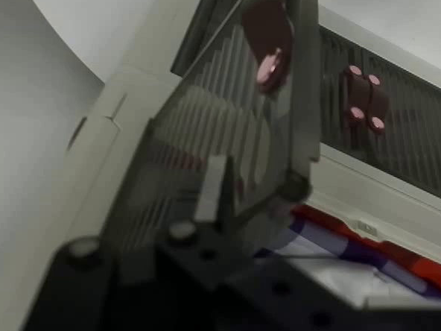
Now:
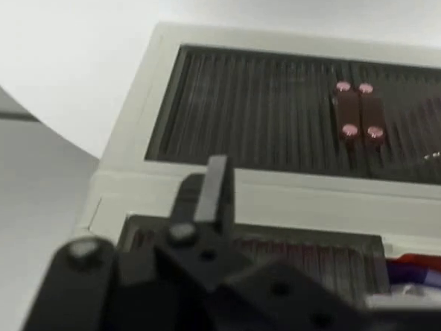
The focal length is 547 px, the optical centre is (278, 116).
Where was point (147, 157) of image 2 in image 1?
[172, 70]
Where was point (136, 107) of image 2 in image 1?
[165, 16]
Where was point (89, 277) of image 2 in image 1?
on the gripper
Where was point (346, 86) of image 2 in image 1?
[358, 71]
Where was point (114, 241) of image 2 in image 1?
[131, 140]
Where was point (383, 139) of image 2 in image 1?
[382, 131]
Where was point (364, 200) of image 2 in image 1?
[359, 180]
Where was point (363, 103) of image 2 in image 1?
[373, 93]
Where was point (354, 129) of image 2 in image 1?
[361, 113]
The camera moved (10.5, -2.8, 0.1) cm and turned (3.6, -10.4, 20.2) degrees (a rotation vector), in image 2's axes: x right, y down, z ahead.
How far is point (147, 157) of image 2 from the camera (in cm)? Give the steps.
Match in image 1: (172, 70)
Lens distortion: small
Without the rotation = (172, 70) rotated by (-3.6, 10.4, -20.2) degrees = (268, 126)
Disparity in x = 268 − 147 = 121 px
Pixels from centre = 268 − 278 = -10 px
Depth = (focal length × move right − pixels from centre × move ahead) / disparity = (547 × 10.5 − (-10) × 0.1) / 121 = (5743.5 − (-1)) / 121 = 5744.5 / 121 = 47.5 cm
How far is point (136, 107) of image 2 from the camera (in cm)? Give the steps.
Match in image 1: (165, 16)
Lens distortion: small
Without the rotation = (165, 16) rotated by (-3.6, 10.4, -20.2) degrees = (244, 79)
Disparity in x = 244 − 136 = 108 px
Pixels from centre = 244 − 278 = -34 px
Depth = (focal length × move right − pixels from centre × move ahead) / disparity = (547 × 10.5 − (-34) × 0.1) / 108 = (5743.5 − (-3.4)) / 108 = 5746.9 / 108 = 53.2 cm
